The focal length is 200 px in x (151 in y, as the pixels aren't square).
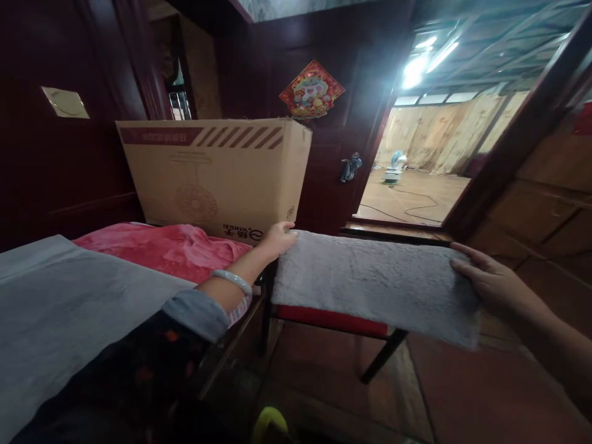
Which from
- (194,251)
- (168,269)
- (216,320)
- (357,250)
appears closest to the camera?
(216,320)

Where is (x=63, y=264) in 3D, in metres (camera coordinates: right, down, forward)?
(-0.635, 0.155, 0.444)

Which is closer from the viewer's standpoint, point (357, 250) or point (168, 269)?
point (357, 250)

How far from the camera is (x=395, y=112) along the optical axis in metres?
5.230

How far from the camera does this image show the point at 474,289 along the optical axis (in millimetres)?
348

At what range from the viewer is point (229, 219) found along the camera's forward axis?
650 millimetres

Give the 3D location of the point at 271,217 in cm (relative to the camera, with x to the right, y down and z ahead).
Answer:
(-8.0, -1.8, 62.3)

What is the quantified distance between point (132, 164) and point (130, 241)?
36.4 cm

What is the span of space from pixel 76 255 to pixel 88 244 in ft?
0.379

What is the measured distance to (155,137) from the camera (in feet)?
1.810

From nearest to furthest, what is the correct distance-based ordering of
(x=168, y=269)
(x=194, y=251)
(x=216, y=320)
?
(x=216, y=320) → (x=168, y=269) → (x=194, y=251)

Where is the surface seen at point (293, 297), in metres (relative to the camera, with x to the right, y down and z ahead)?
(-0.007, 0.187, 0.377)

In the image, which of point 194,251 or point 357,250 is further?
point 194,251

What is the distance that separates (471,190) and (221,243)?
7.146 ft

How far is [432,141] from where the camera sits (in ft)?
18.926

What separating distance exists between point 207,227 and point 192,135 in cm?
39.1

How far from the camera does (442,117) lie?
16.035ft

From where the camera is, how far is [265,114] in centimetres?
151.9

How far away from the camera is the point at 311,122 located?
1.534 meters

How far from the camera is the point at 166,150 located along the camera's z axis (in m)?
0.564

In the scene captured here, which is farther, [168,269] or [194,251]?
[194,251]

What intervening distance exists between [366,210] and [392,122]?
13.902 ft

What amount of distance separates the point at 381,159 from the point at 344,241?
6702mm
